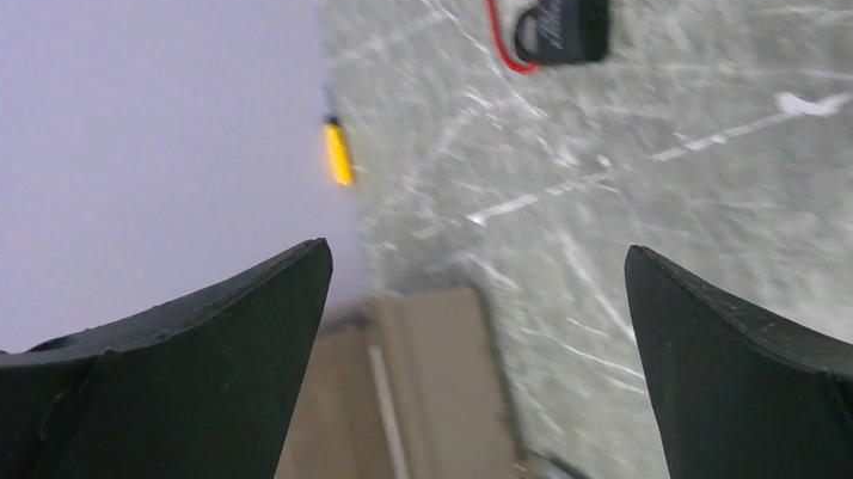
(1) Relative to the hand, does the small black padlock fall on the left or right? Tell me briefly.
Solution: Hmm, right.
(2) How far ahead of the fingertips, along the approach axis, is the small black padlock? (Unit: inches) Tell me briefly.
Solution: That'd be 8.2in.
